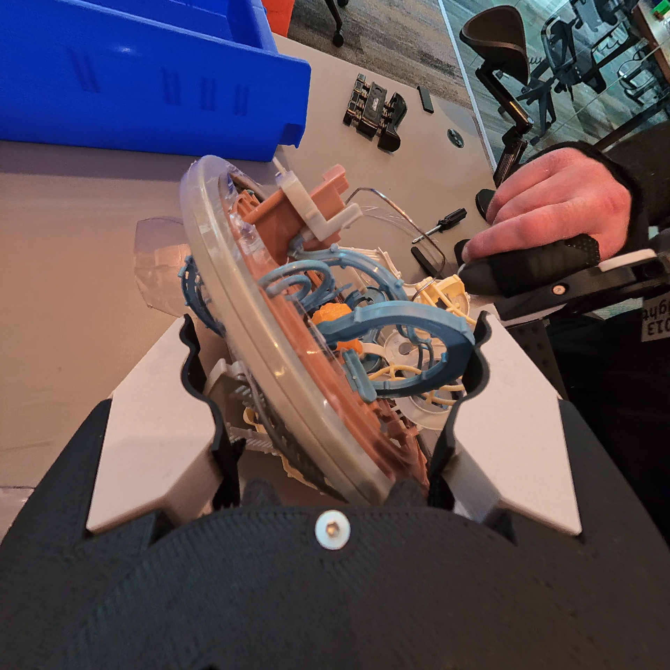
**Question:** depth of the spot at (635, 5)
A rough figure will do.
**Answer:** 188 cm.

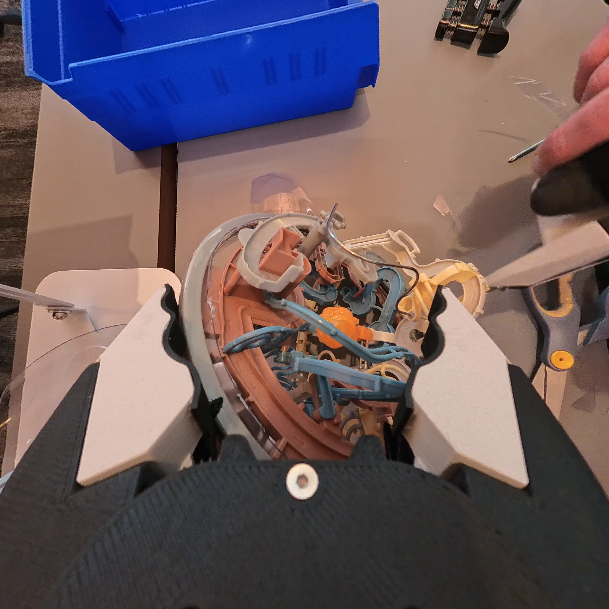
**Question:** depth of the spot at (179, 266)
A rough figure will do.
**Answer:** 28 cm.

